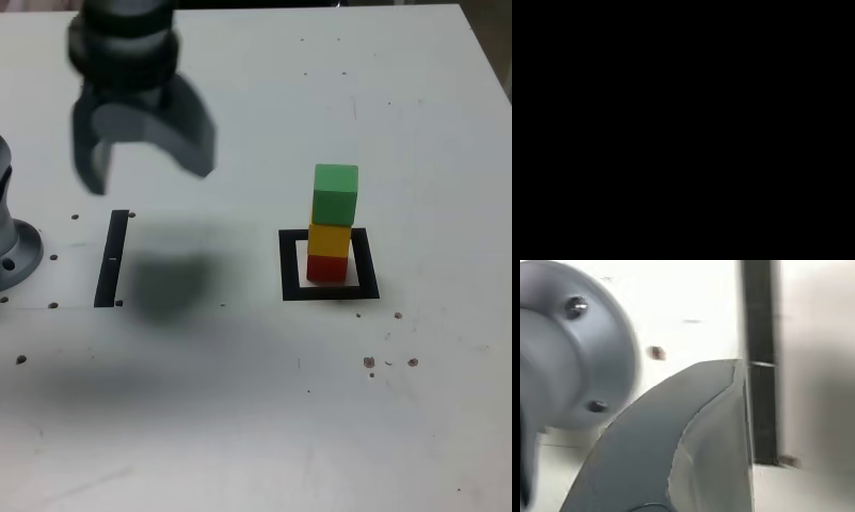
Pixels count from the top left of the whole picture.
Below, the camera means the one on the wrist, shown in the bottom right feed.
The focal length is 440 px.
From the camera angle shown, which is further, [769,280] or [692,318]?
[692,318]

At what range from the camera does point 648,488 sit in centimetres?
7.8

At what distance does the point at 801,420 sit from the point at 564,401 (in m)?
0.13

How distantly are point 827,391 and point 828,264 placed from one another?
0.07m

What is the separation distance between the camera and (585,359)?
253 mm

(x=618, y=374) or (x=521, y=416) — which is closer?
(x=521, y=416)

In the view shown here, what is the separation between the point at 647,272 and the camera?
9.53 inches

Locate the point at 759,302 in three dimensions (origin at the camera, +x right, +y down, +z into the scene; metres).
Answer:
(0.038, -0.043, 0.228)

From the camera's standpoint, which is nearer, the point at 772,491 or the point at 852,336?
the point at 852,336

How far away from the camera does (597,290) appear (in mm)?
249

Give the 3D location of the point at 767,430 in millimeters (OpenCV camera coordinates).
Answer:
(48, 27, 259)

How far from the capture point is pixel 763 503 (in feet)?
0.93

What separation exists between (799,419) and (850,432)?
1.20 inches

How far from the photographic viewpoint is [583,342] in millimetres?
250

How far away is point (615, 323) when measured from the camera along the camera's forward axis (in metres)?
0.25

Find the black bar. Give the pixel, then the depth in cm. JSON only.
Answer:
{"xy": [759, 337], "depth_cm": 23.6}

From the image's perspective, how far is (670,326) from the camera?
0.822ft

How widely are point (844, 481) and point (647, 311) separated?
0.15 m
